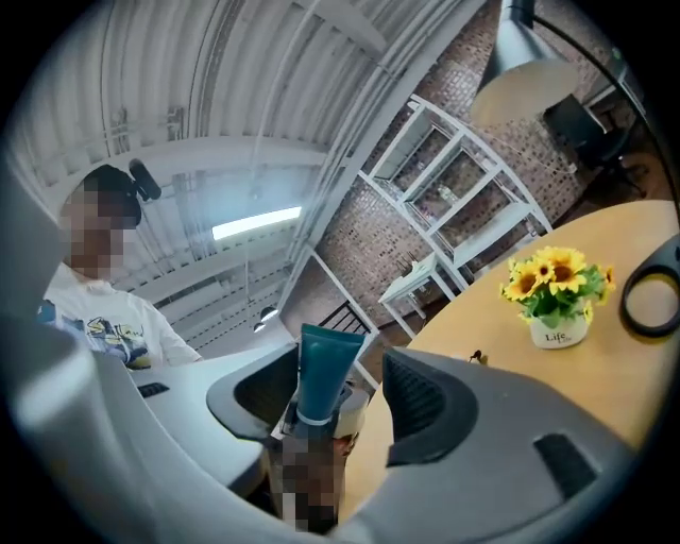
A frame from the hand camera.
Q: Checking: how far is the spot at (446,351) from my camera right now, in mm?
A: 411 millimeters.
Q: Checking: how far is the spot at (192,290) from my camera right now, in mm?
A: 2686 millimeters.
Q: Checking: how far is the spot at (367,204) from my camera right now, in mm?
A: 2459 millimeters.
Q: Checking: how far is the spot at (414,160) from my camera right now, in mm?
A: 1725 millimeters.
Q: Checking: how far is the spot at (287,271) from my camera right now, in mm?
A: 4886 millimeters.
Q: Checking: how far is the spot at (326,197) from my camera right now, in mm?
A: 2927 millimeters.
